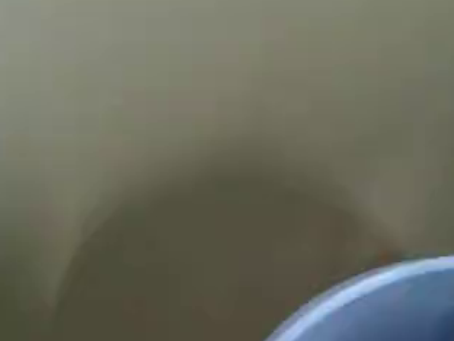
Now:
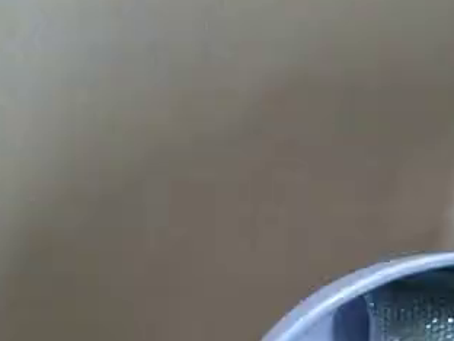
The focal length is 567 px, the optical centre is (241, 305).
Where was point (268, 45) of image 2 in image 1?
[185, 19]
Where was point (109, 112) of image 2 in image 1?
[21, 85]
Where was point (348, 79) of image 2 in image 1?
[267, 55]
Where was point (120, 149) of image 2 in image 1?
[32, 123]
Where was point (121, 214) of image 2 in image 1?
[35, 192]
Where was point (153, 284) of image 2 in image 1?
[71, 266]
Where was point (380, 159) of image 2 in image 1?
[303, 136]
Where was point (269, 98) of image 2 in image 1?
[188, 72]
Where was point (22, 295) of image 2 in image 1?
out of view
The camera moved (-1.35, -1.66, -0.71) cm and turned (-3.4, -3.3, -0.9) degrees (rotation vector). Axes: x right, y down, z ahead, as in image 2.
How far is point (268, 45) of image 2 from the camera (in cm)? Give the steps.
In image 1: (185, 19)
Lens distortion: small
Corrected for the turn = (185, 19) rotated by (3.4, 3.3, 0.9) degrees = (221, -24)
Shift in y = -24 − 45 = -69 px
Pixels from centre = -24 − 305 = -329 px
Depth = (focal length × move down − pixels from centre × move ahead) ÷ shift = (567 × (-1.66) − (-329) × (-0.71)) ÷ (-69) = (-941.22 − 233.59) ÷ (-69) = -1174.81 ÷ (-69) = 17.0 cm
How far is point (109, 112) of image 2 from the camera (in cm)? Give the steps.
In image 1: (21, 85)
Lens distortion: small
Corrected for the turn = (21, 85) rotated by (3.4, 3.3, 0.9) degrees = (57, 47)
Shift in y = 47 − 112 = -65 px
Pixels from centre = 47 − 305 = -258 px
Depth = (focal length × move down − pixels from centre × move ahead) ÷ shift = (567 × (-1.66) − (-258) × (-0.71)) ÷ (-65) = (-941.22 − 183.18) ÷ (-65) = -1124.4 ÷ (-65) = 17.3 cm
